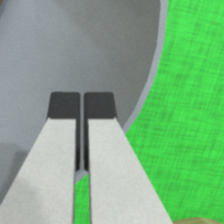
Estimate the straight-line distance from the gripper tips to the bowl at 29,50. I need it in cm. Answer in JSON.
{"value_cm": 7.7}

